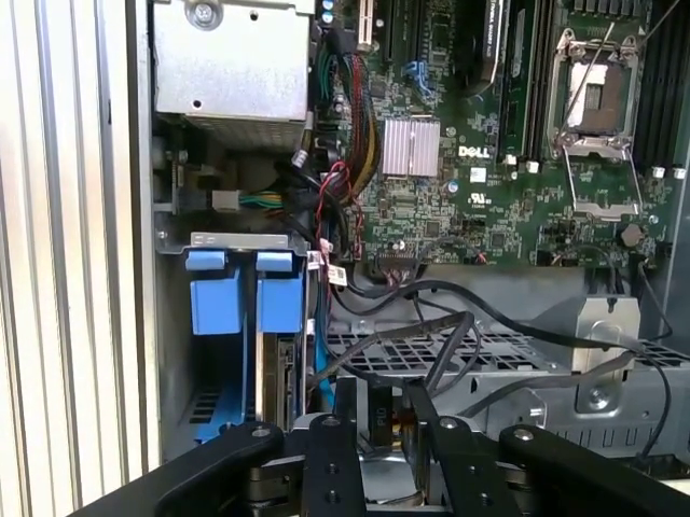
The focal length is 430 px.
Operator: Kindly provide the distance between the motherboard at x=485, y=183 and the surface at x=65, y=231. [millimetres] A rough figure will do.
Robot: 334
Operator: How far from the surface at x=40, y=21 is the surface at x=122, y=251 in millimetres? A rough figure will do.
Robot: 173
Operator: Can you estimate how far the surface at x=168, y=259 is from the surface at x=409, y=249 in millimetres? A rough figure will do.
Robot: 203
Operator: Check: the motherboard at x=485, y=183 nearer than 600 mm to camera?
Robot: yes
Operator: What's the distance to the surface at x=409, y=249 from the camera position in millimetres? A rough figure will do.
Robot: 351
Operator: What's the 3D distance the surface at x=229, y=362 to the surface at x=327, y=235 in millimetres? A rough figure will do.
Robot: 130
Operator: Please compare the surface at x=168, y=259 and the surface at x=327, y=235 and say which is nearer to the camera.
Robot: surface at x=168, y=259
